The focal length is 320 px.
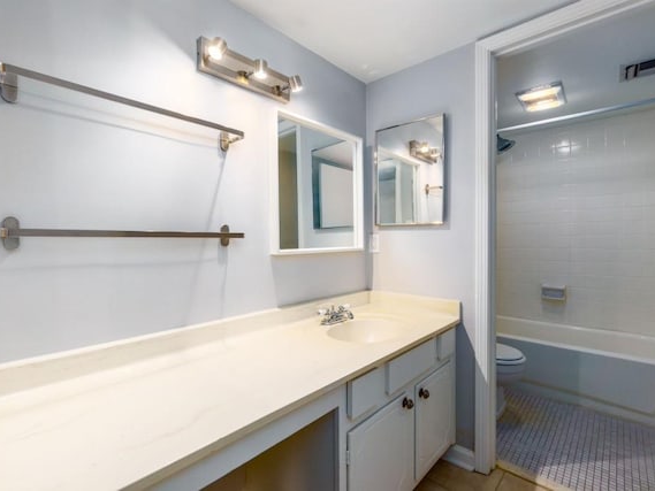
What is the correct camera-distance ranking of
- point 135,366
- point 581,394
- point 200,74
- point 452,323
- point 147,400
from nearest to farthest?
point 147,400
point 135,366
point 200,74
point 452,323
point 581,394

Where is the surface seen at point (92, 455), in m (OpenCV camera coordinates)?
(-0.45, 0.40, 0.59)

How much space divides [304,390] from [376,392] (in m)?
0.38

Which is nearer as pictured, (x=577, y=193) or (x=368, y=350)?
(x=368, y=350)

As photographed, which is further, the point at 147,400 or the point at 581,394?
the point at 581,394

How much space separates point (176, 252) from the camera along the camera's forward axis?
1148 millimetres

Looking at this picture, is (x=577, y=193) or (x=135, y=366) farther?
(x=577, y=193)

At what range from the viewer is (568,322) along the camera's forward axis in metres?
2.77

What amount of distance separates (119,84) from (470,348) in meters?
1.87

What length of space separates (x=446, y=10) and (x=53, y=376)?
6.40 feet

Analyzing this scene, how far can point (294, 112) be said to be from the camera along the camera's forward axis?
5.13ft

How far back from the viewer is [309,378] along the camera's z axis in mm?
938

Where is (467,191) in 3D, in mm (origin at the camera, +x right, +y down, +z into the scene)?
(722, -278, 1667)

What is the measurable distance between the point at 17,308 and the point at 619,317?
3563 millimetres

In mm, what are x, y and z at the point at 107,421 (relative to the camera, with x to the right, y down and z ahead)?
(-498, 399, 710)

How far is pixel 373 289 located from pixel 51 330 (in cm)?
158

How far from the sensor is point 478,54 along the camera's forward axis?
1.58m

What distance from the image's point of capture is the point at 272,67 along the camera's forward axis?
148 cm

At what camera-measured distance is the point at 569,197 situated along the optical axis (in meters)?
2.75

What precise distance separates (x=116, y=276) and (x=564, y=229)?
3.22 meters

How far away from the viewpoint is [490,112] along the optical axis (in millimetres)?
1585

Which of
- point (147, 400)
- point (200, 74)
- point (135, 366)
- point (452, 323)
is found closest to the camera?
point (147, 400)

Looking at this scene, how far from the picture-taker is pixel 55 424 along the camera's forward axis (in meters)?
0.70
